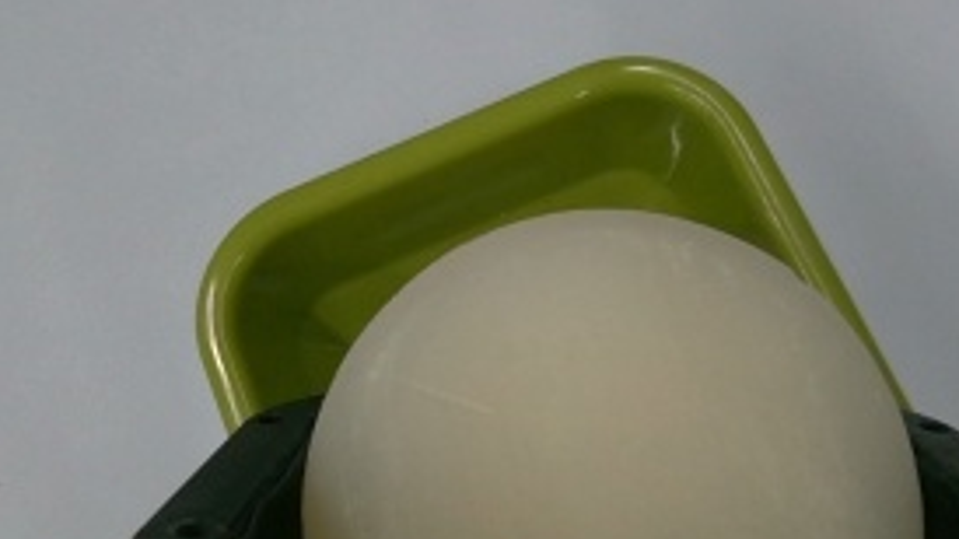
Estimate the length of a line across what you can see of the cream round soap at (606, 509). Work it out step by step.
Physical size ≈ 6.1 cm
Opposite edges: (306, 509), (918, 509)
Size in the image = 918 - 306 = 612 px
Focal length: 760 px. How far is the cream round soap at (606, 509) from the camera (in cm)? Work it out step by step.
Depth = focal length · physical size / size in the image = 760 · 6.1 / 612 = 7.6 cm
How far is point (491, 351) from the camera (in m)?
0.072
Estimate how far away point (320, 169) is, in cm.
16.1
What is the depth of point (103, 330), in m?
0.158
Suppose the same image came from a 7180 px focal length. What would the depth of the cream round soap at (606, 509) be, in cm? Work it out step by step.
Depth = focal length · physical size / size in the image = 7180 · 6.1 / 612 = 71.6 cm
